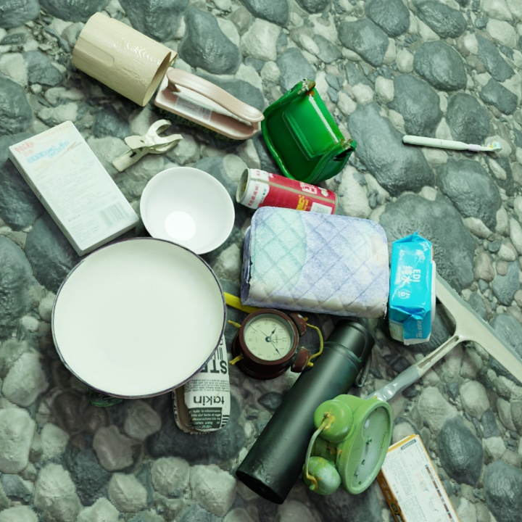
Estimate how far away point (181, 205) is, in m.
0.822
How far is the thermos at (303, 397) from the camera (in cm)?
84.6
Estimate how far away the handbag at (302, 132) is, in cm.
94.1
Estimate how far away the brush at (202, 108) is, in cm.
91.9
